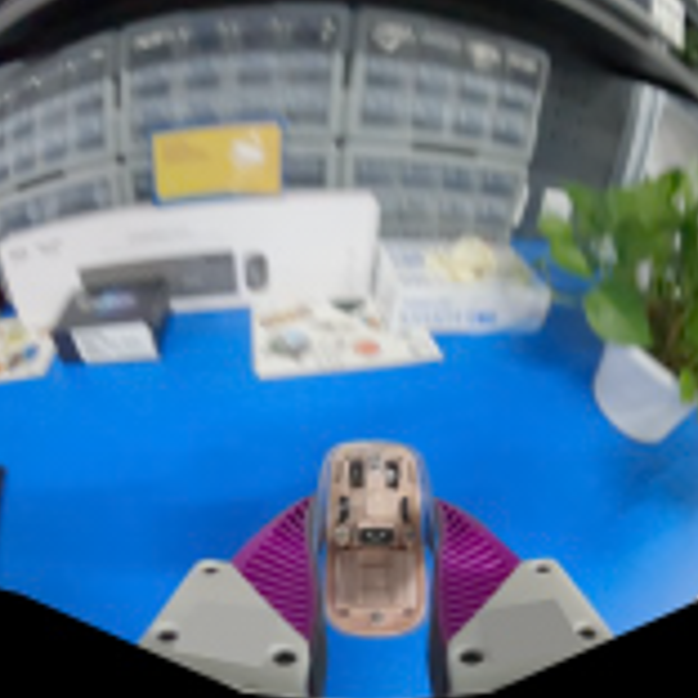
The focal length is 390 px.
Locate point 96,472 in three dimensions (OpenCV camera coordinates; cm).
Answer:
(-23.5, 11.2, 29.2)

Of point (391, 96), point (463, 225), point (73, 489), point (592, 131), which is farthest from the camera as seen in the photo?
point (592, 131)

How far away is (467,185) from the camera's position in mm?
517

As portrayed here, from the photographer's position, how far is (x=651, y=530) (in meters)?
0.261

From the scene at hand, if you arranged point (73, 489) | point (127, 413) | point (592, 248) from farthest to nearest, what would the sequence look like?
point (592, 248)
point (127, 413)
point (73, 489)

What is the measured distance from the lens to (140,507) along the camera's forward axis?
0.274m

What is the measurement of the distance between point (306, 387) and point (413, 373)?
11.8 cm

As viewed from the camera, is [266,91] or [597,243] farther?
[266,91]

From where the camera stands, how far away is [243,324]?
18.71 inches

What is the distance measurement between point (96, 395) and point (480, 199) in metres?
0.577

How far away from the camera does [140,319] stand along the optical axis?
387 millimetres

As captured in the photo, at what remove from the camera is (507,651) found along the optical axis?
5.8 cm

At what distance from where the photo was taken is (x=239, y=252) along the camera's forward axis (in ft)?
1.484

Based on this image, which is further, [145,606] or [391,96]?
[391,96]

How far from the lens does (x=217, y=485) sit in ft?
0.991

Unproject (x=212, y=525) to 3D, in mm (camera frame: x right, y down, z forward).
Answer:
(-108, 138, 272)

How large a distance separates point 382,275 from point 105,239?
35.8 cm

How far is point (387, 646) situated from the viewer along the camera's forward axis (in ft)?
0.678

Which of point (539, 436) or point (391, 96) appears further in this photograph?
point (391, 96)

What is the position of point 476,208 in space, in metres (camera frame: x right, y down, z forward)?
(0.191, -0.215, 0.545)

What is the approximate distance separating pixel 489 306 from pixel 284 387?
270 mm

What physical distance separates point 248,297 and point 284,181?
0.158 m

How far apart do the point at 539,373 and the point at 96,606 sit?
0.516 m
